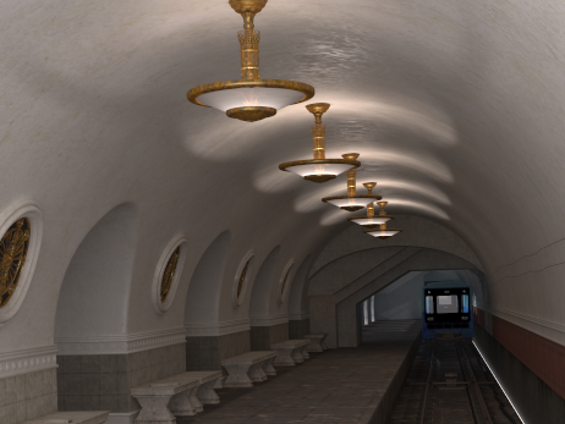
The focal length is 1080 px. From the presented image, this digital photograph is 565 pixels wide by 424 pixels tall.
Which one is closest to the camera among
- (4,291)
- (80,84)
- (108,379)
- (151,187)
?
(80,84)

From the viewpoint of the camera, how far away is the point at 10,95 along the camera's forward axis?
838 cm

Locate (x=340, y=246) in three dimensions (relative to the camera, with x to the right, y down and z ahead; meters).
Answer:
(1.73, 1.04, 32.56)

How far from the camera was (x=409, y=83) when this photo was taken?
36.5ft

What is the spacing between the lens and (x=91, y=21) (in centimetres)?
814

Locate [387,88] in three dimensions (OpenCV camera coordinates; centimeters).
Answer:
(112, -132, 1185)

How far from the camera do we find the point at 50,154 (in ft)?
32.4

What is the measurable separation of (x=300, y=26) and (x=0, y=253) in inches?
134

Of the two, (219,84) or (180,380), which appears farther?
(180,380)

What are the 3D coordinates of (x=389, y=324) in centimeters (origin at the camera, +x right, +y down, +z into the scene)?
(580, 613, 5890)

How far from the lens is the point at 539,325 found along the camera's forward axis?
53.7 ft

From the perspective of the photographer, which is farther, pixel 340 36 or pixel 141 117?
pixel 141 117

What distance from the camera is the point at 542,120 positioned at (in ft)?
28.1

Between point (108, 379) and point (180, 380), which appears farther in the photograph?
point (180, 380)

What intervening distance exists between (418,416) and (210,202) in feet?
28.9

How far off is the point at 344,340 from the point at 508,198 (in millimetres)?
20893

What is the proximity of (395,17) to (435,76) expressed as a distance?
1.71m

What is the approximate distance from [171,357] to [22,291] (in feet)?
21.0

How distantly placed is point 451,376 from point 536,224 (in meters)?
19.3

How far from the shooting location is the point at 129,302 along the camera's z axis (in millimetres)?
14321

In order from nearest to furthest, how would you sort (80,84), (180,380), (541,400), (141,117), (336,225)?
(80,84), (141,117), (180,380), (541,400), (336,225)

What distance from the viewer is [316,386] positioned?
19.8 meters

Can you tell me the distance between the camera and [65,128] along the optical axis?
976 centimetres
